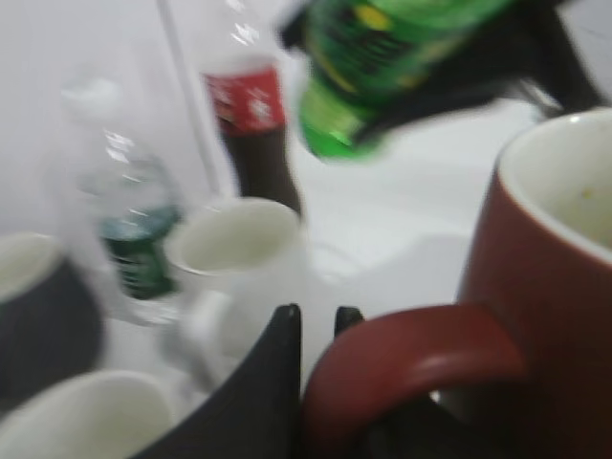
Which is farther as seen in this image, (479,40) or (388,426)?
(479,40)

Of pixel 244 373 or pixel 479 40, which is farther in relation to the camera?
pixel 479 40

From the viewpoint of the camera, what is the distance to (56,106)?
378 millimetres

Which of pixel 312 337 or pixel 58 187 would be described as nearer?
pixel 312 337

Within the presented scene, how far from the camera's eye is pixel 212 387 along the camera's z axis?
9.92 inches

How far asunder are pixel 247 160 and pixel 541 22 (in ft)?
0.78

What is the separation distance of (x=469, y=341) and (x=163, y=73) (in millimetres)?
439

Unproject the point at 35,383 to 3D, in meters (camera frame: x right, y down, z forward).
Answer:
(-0.166, 0.104, 0.291)

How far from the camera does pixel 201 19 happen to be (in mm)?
465

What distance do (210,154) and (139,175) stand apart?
0.682 ft

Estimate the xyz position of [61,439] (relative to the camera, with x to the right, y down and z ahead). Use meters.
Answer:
(-0.104, 0.097, 0.203)

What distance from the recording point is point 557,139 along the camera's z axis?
9.8 centimetres

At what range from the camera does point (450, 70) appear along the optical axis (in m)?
0.21

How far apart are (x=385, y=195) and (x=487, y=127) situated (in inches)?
8.16

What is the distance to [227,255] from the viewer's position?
32.6cm

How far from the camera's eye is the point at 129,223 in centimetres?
31.9

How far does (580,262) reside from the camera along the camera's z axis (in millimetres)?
64
